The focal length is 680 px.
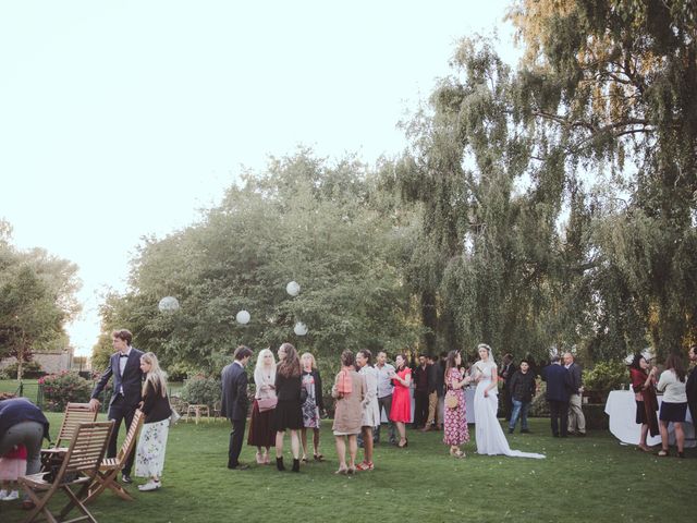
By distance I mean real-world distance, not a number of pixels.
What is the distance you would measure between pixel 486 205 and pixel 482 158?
1.19m

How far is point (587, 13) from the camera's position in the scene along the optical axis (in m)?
15.0

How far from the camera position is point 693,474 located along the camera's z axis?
1005cm

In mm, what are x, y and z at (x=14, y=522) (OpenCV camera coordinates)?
(-3279, 2562, 6680)

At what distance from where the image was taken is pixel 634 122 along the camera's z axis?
16.6 metres

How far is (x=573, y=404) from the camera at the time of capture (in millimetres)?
16500

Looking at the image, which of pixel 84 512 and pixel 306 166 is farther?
pixel 306 166

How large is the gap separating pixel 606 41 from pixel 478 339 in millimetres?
7912

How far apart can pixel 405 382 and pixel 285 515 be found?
22.8 feet

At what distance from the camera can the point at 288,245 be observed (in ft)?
64.2

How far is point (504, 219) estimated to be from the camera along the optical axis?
1741 centimetres

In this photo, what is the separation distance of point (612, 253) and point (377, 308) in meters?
7.61

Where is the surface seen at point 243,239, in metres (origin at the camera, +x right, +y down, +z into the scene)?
(-2.95, -0.63, 19.11)

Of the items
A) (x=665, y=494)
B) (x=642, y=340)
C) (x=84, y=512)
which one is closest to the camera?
(x=84, y=512)

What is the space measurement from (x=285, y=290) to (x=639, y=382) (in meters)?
9.78

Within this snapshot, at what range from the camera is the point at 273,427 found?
34.3 feet

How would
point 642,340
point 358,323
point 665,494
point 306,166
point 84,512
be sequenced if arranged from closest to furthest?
1. point 84,512
2. point 665,494
3. point 642,340
4. point 358,323
5. point 306,166

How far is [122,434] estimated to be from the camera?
15391mm

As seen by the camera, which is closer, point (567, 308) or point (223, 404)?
point (223, 404)

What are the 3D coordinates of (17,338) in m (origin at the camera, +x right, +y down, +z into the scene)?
(-19.06, 4.43, 39.22)

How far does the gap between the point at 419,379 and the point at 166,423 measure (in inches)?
380

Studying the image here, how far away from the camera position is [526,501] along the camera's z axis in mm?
7934
